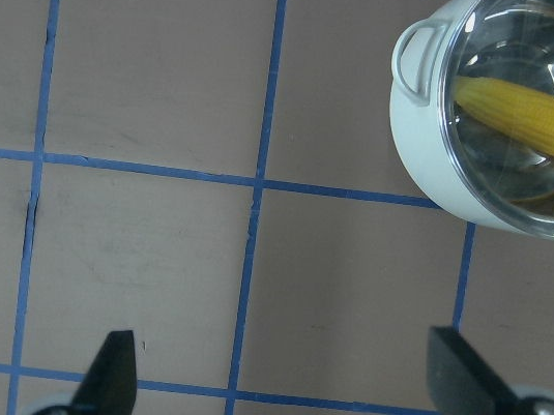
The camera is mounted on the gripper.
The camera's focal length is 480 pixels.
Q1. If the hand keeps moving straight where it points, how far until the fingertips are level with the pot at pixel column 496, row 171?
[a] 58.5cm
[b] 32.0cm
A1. b

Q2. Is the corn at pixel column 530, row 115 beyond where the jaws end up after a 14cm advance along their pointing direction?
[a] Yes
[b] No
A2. a

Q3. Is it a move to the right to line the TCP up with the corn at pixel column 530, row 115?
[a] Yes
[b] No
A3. a

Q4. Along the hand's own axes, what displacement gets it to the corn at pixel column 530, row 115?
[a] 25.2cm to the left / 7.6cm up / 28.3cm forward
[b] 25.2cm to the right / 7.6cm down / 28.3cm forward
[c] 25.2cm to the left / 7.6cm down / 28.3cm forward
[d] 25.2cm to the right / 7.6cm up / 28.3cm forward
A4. d

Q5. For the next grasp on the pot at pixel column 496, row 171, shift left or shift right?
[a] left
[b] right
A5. b

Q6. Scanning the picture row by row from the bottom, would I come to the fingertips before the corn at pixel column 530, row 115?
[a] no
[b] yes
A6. b

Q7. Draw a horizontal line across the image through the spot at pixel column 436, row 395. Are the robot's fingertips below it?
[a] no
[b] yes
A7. a

